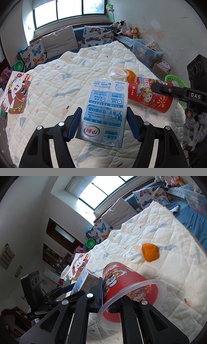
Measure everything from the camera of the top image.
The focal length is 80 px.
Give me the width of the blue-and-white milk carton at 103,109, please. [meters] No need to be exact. Approx. 0.06m
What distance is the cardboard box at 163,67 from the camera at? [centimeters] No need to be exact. Approx. 77cm
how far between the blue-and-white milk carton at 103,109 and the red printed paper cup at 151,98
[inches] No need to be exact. Approx. 4in
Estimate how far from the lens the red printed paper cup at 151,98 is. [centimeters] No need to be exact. Approx. 14cm
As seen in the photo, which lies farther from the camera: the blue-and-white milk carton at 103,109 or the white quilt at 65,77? The white quilt
